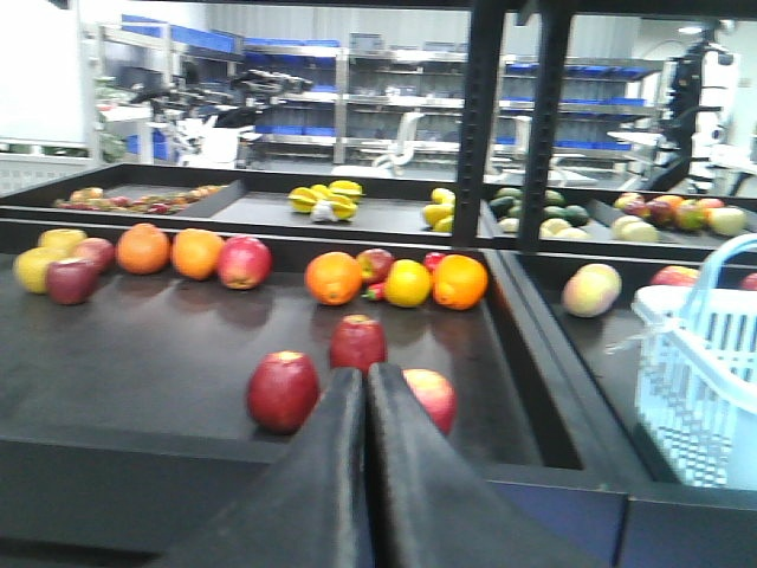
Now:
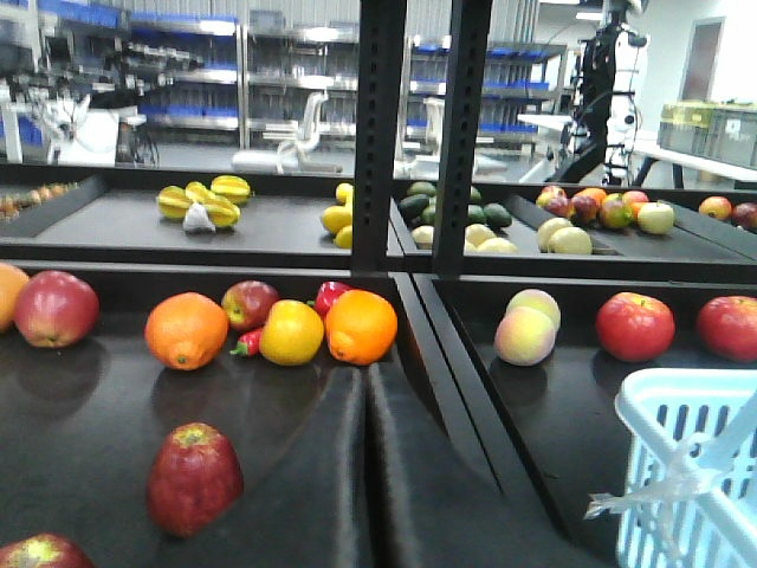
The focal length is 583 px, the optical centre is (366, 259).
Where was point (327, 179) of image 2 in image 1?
[427, 182]
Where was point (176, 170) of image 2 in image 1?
[301, 175]
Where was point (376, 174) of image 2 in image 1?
[474, 171]
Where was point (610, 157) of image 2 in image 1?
[695, 170]
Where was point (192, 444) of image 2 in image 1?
[357, 323]
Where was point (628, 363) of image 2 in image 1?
hidden
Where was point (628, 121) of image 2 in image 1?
[714, 135]
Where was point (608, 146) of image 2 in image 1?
[693, 159]
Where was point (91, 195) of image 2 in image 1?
[237, 194]
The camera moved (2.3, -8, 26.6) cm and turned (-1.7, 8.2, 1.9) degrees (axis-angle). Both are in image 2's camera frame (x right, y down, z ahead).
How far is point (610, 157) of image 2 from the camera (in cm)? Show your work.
Match in image 1: (695, 170)
Lens distortion: small
Corrected for the turn = (695, 170) rotated by (1.7, -8.2, -1.9) degrees = (591, 150)
Parallax in x = 591 - 610 = -19 px
Pixels from centre = 591 - 366 = 225 px
Depth = (focal length * move right - pixels from centre * move ahead) / parallax = (583 * 2.3 - 225 * 26.6) / (-19) = (1340.9 - 5985) / (-19) = -4644.1 / (-19) = 244.4 cm
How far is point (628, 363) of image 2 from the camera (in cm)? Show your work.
Match in image 1: hidden, so can't triangulate
Estimated depth ~ 79.8 cm
